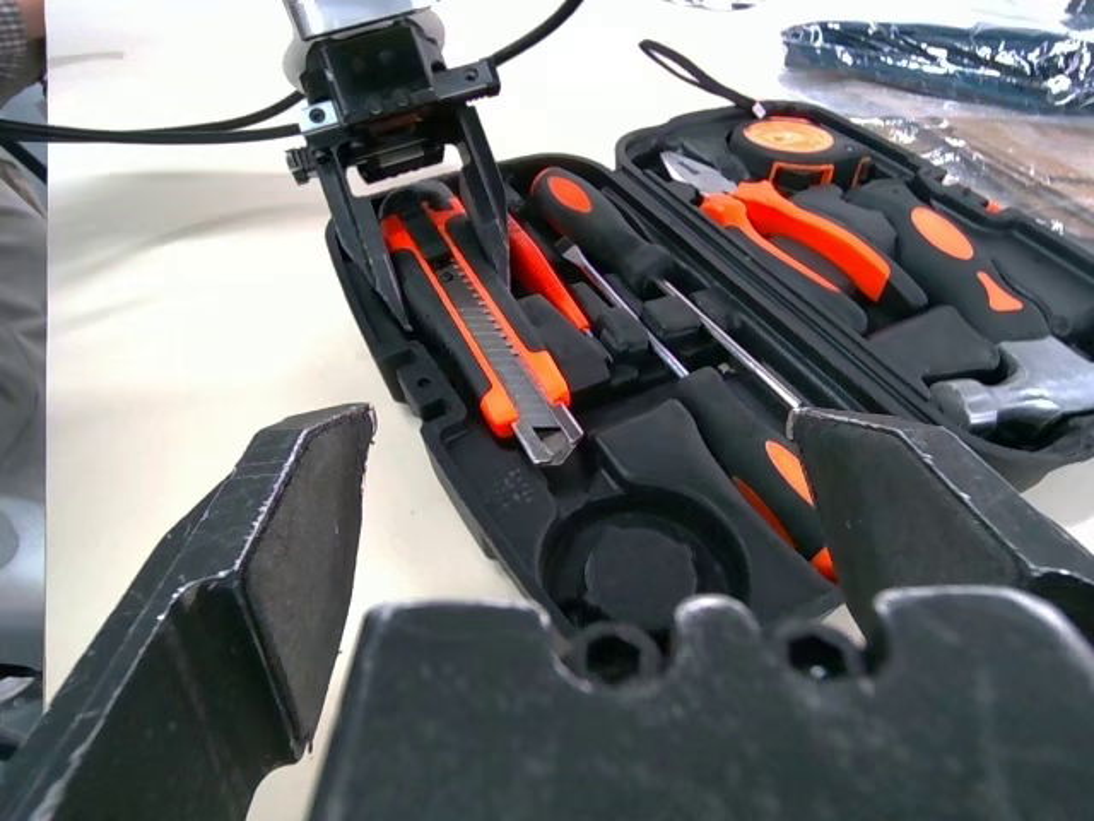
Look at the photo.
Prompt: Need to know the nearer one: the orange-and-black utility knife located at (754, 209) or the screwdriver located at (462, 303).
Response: The screwdriver.

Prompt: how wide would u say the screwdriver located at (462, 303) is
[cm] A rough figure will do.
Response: 3 centimetres.

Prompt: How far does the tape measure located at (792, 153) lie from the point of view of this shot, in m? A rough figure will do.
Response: 0.34 metres.

